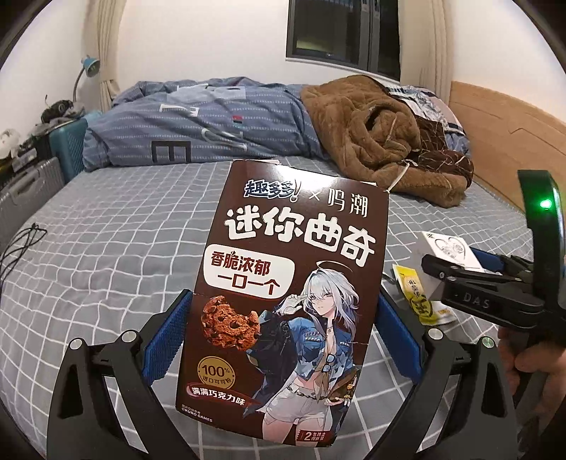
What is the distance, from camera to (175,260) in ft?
0.96

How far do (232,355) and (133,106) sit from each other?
36.93 inches

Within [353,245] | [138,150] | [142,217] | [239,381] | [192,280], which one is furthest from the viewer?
[138,150]

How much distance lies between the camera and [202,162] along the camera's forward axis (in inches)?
27.27

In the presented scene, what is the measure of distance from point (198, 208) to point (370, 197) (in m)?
0.39

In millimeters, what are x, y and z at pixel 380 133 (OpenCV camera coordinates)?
(331, -331, 618)

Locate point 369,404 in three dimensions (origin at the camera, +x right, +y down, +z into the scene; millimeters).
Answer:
(84, 164, 148)

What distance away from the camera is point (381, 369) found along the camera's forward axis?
0.587ft

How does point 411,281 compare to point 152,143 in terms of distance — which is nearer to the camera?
point 411,281

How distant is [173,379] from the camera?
157mm

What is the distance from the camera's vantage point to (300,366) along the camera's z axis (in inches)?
3.27

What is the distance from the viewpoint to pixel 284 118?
2.312 ft

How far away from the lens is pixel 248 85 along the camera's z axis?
83.3 cm

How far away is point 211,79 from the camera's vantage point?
85.0 cm

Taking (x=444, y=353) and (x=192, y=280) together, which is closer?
(x=444, y=353)

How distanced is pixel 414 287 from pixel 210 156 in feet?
2.29

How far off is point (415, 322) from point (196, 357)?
3.85 inches
